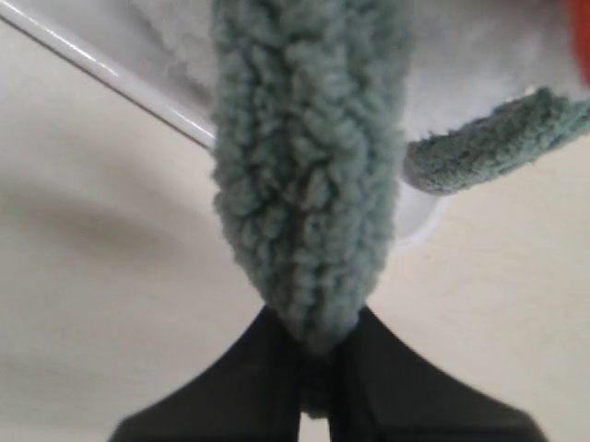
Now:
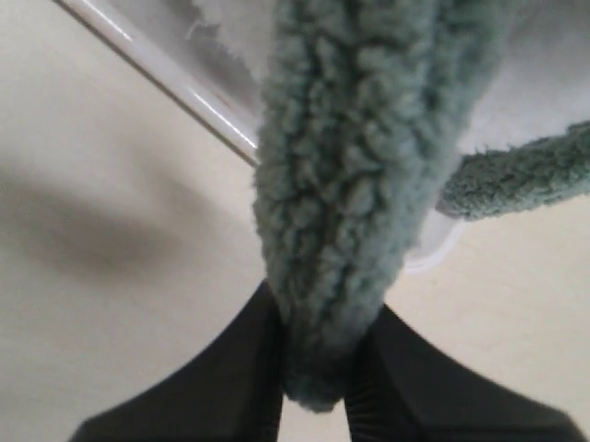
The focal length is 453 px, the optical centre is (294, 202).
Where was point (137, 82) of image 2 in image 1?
[122, 107]
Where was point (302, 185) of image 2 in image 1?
moved
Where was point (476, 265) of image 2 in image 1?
[466, 236]
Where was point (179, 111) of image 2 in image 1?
[161, 127]
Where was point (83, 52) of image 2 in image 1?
[72, 87]
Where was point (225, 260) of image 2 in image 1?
[220, 253]
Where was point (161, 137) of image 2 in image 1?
[149, 152]
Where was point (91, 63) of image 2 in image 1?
[80, 96]
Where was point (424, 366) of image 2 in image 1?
on the gripper
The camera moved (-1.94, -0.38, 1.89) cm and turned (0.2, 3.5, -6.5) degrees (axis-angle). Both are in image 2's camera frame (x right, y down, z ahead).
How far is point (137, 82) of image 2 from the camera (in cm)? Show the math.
Match in image 1: (122, 107)
Lens distortion: small
Corrected for the turn = (122, 107) rotated by (-0.2, -3.5, 6.5) degrees = (102, 85)
Shift in x = 102 − 137 = -35 px
Pixels from centre = 102 − 294 = -192 px
Depth = (focal length × move right − pixels from centre × move ahead) / shift = (453 × (-1.94) − (-192) × 1.89) / (-35) = (-878.82 − (-362.88)) / (-35) = -515.94 / (-35) = 14.7 cm
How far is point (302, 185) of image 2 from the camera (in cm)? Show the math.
Match in image 1: it moved, so can't triangulate
Depth ≈ 7.7 cm
